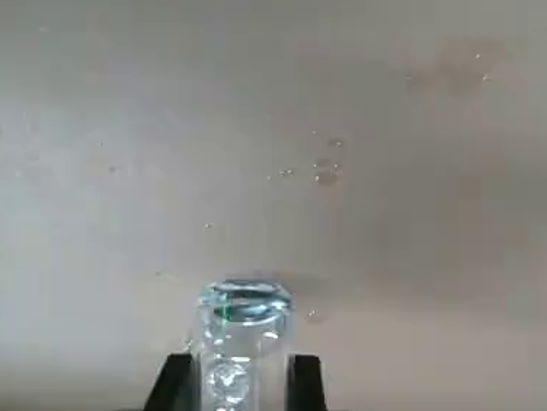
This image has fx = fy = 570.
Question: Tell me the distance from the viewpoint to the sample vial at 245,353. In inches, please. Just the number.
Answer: 5.4

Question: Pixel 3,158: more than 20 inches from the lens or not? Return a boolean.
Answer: False

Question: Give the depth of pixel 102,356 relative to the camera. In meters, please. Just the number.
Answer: 0.431

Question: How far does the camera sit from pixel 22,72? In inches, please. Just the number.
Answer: 11.2

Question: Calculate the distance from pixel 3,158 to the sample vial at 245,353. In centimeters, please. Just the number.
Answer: 23.9

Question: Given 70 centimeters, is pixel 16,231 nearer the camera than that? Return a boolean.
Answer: True

